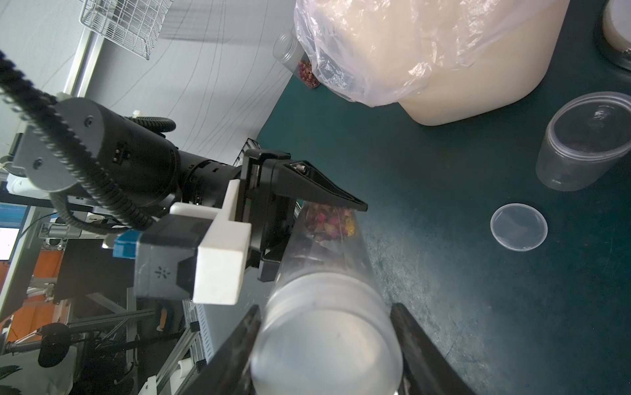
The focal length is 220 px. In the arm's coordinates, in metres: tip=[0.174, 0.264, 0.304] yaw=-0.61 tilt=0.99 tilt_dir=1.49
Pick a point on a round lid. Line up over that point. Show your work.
Round lid: at (324, 355)
Going straight down, the gripper lands at: (324, 318)
Gap right in the image: about 0.015 m
Gap up in the image: about -0.007 m
Image right, in the arm's axes = (cos(yaw), sin(yaw)) = (cos(-0.61), sin(-0.61)) = (0.820, -0.573)
Image up, in the arm's axes = (-sin(yaw), cos(yaw)) = (0.573, 0.820)
Move = gap right * image right + gap up * image up = 0.015 * (0.820, -0.573) + (-0.007) * (0.573, 0.820) = (0.008, -0.014) m
Goal = tip + move = (0.174, 0.264) + (0.008, -0.014) = (0.182, 0.250) m
Distance to move = sqrt(0.008^2 + (-0.014)^2) = 0.016 m
Lined up already (within 0.02 m)? 0.016 < 0.02, so yes
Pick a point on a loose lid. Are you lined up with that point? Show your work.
Loose lid: at (519, 225)
Going straight down, the gripper lands at: (324, 318)
Gap right in the image: about 0.092 m
Gap up in the image: about 0.074 m
Image right, in the arm's axes = (cos(yaw), sin(yaw)) = (cos(-0.61), sin(-0.61)) = (0.820, -0.573)
Image up, in the arm's axes = (-sin(yaw), cos(yaw)) = (0.573, 0.820)
Move = gap right * image right + gap up * image up = 0.092 * (0.820, -0.573) + 0.074 * (0.573, 0.820) = (0.118, 0.008) m
Goal = tip + move = (0.174, 0.264) + (0.118, 0.008) = (0.292, 0.272) m
Distance to move = sqrt(0.118^2 + 0.008^2) = 0.118 m
Lined up (within 0.02 m)? 0.118 >= 0.02, so no
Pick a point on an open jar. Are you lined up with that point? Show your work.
Open jar: at (585, 144)
Going straight down, the gripper lands at: (324, 318)
Gap right in the image: about 0.144 m
Gap up in the image: about 0.120 m
Image right, in the arm's axes = (cos(yaw), sin(yaw)) = (cos(-0.61), sin(-0.61)) = (0.820, -0.573)
Image up, in the arm's axes = (-sin(yaw), cos(yaw)) = (0.573, 0.820)
Move = gap right * image right + gap up * image up = 0.144 * (0.820, -0.573) + 0.120 * (0.573, 0.820) = (0.187, 0.016) m
Goal = tip + move = (0.174, 0.264) + (0.187, 0.016) = (0.361, 0.280) m
Distance to move = sqrt(0.187^2 + 0.016^2) = 0.188 m
Lined up (within 0.02 m)? 0.188 >= 0.02, so no
